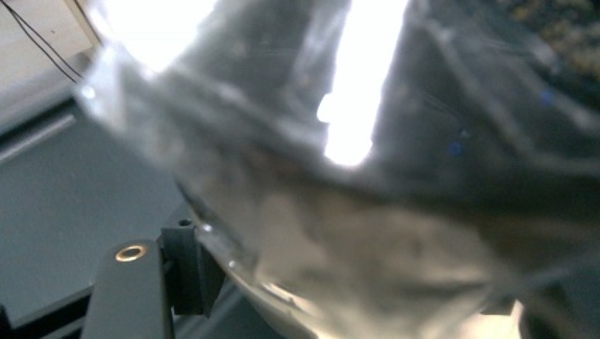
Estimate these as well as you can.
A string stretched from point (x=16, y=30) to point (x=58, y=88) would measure 0.9 feet.
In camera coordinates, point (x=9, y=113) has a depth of 4.7 feet.
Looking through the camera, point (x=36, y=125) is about 4.6 feet away.
